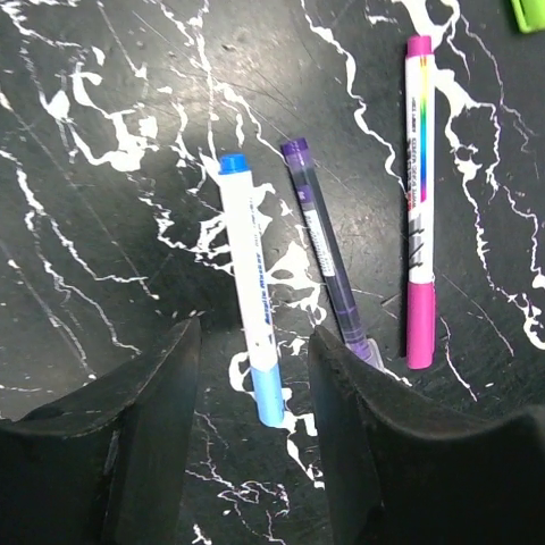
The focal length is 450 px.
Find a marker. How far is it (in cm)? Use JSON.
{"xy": [420, 59], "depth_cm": 16.9}
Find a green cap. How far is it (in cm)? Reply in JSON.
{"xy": [542, 17], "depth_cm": 17.1}
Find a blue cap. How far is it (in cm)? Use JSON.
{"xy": [234, 164], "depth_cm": 17.2}
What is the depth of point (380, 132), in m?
0.18
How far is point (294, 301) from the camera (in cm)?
20.1
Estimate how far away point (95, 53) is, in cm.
16.4
